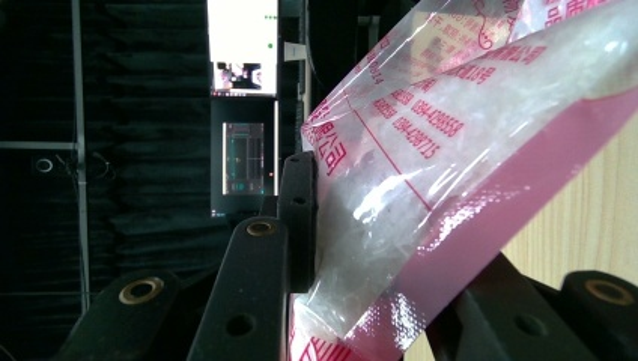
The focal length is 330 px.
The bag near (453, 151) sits 75 mm from the camera.
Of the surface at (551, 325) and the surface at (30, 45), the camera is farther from the surface at (30, 45).
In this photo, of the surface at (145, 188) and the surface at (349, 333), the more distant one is the surface at (145, 188).
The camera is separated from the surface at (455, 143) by 75 mm.
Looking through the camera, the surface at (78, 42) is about 2036 mm away.
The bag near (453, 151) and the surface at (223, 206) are 1799 mm apart.
